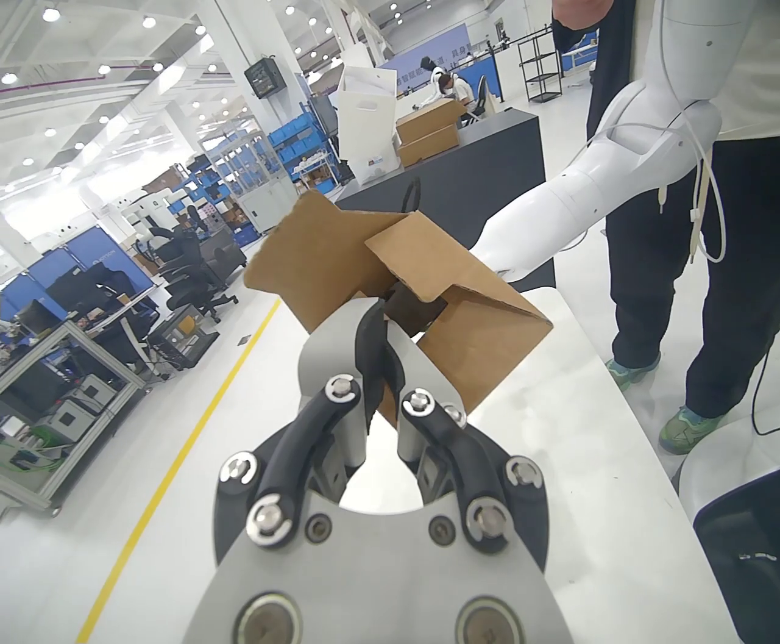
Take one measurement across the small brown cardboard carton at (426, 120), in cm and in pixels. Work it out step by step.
Actual size ≈ 22.7 cm
Endpoints: (398, 133), (463, 105)
Size in the image = sqrt((463 - 398)^2 + (133 - 105)^2) = 71 px
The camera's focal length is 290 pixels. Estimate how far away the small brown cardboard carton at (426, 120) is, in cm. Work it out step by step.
Depth = focal length * actual size / size in the image = 290 * 22.7 / 71 = 92.7 cm
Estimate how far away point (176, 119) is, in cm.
603.0
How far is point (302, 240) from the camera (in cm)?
11.6
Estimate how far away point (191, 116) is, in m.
6.219
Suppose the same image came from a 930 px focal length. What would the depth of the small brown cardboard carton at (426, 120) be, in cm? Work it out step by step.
Depth = focal length * actual size / size in the image = 930 * 22.7 / 71 = 297.3 cm
